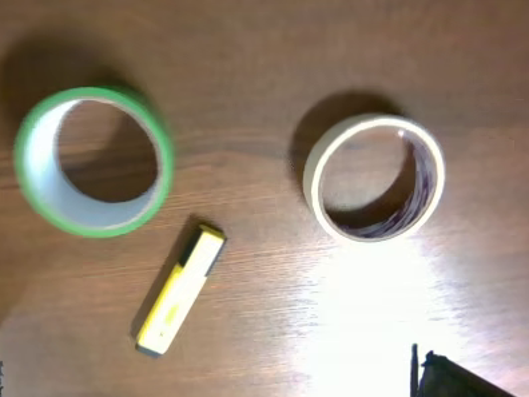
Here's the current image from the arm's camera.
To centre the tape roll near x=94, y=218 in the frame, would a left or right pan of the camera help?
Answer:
left
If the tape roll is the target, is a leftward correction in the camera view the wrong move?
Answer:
no
